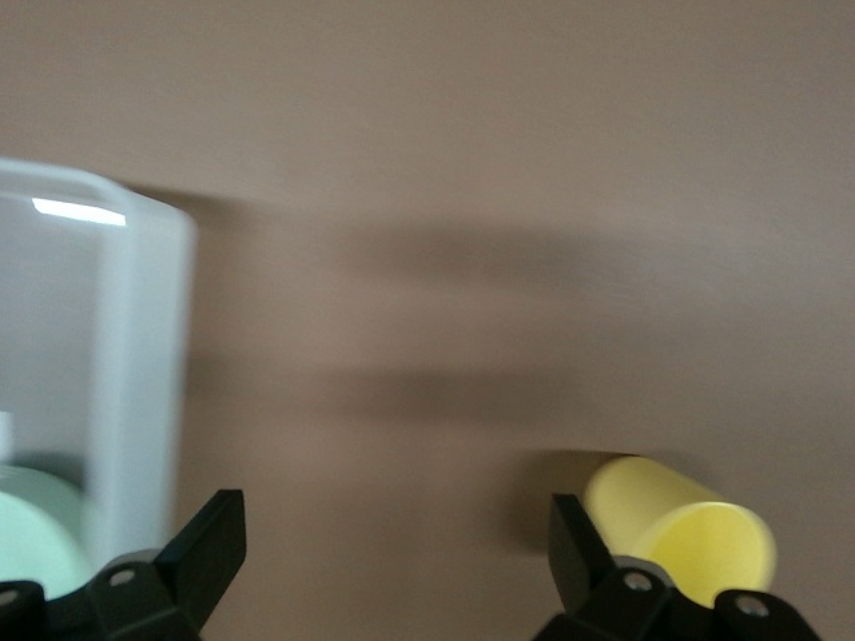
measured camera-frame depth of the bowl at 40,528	11.1 in
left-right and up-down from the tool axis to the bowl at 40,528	Left 8.0 in, down 2.3 in
